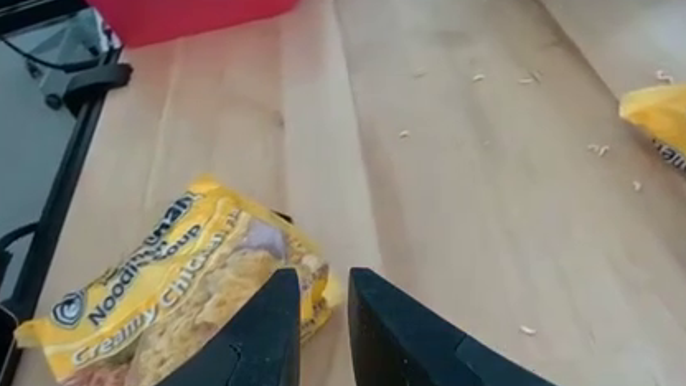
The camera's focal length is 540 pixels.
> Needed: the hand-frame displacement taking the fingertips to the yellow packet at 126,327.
7.7 cm to the left; 7.9 cm down; 10.3 cm forward
